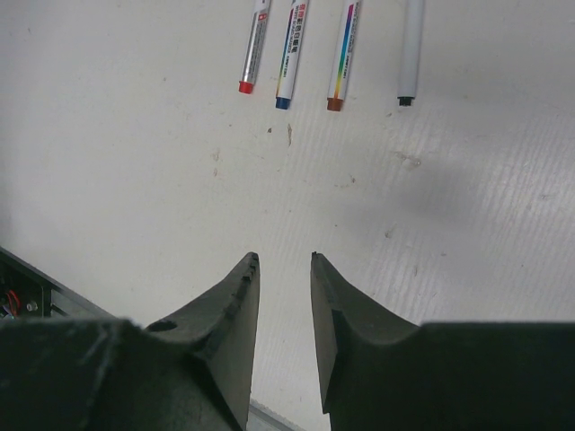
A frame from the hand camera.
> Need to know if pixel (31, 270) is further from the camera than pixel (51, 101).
yes
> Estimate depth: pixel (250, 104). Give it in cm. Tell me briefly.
About 26.2 centimeters from the camera.
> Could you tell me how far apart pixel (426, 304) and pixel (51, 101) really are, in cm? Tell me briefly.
~40.9 centimeters
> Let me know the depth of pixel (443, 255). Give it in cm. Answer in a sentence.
Its depth is about 22.0 centimeters.
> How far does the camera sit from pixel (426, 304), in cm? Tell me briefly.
Depth: 23.0 centimeters.
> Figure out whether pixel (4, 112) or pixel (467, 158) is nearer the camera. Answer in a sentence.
Pixel (467, 158) is closer to the camera.
